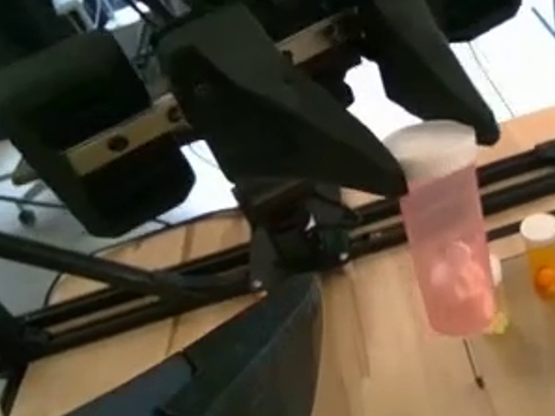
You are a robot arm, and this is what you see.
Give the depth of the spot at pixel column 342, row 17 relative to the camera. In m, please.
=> 0.203 m or so.
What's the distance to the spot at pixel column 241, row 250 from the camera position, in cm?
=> 81.3 cm.
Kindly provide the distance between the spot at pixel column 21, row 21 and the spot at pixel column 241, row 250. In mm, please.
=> They're about 2238 mm apart.
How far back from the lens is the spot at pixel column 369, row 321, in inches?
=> Close to 25.7 in.
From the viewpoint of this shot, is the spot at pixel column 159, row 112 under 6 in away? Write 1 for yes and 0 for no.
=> 0
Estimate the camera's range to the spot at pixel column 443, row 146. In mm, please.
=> 177 mm or so.
